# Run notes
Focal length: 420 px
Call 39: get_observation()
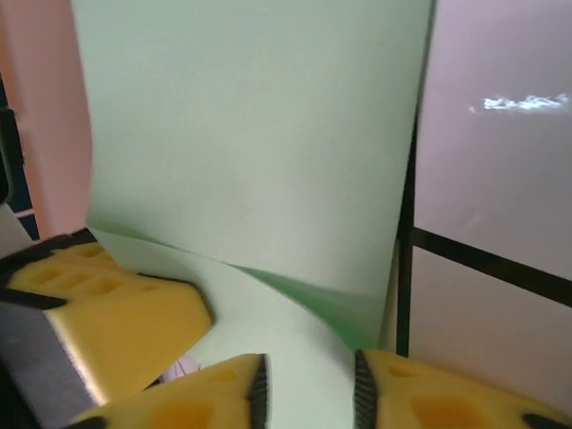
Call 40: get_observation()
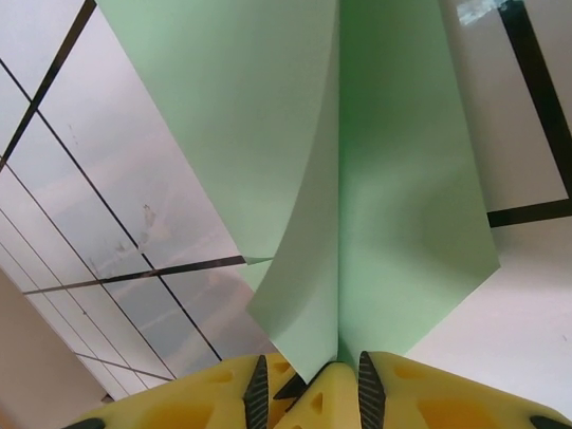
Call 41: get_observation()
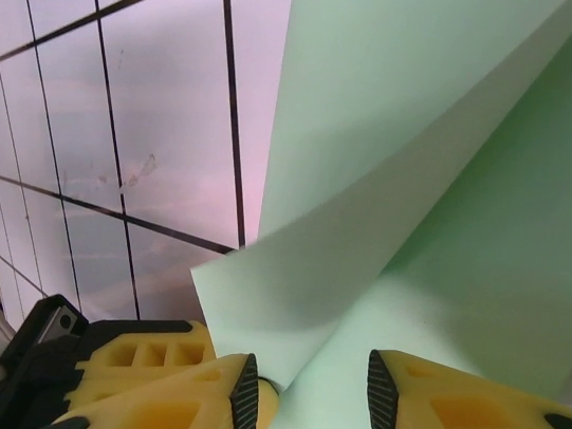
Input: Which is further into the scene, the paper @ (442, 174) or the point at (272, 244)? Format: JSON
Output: {"value": "point at (272, 244)"}
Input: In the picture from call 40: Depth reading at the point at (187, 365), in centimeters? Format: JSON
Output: {"value_cm": 28.8}
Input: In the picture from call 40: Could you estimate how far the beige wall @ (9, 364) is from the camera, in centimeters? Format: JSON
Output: {"value_cm": 59.6}
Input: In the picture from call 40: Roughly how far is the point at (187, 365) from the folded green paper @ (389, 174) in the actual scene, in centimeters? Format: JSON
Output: {"value_cm": 24.0}
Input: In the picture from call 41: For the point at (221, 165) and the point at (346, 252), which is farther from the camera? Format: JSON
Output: {"value": "point at (221, 165)"}
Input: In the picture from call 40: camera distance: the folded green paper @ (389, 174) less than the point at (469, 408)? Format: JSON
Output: {"value": false}
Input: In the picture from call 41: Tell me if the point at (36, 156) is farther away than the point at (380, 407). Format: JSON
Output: {"value": true}
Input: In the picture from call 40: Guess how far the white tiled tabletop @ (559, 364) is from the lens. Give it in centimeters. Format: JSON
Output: {"value_cm": 10.1}
